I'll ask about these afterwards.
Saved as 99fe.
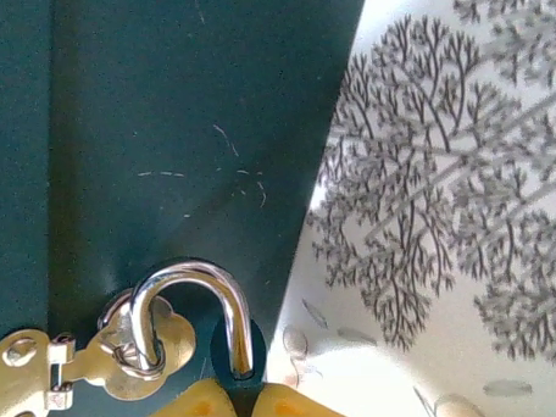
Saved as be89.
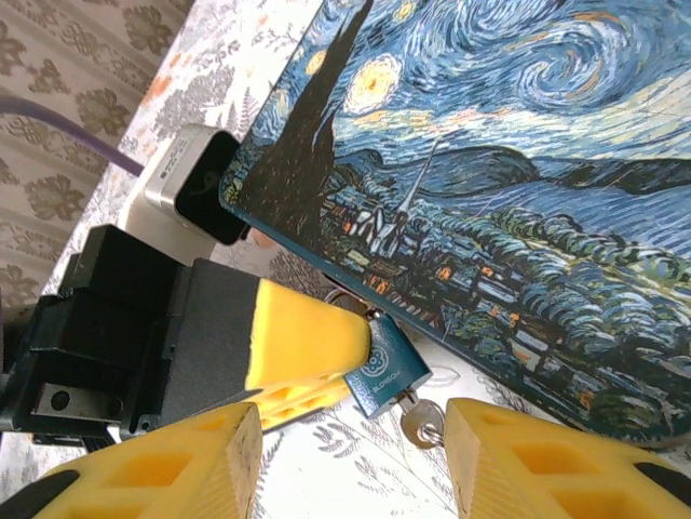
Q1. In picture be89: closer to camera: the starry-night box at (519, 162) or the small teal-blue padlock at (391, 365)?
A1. The starry-night box

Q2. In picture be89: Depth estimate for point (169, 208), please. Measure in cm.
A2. About 16.9 centimeters

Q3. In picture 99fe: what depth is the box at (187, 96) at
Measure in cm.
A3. About 7.6 centimeters

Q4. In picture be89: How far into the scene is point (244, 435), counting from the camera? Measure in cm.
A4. About 8.1 centimeters

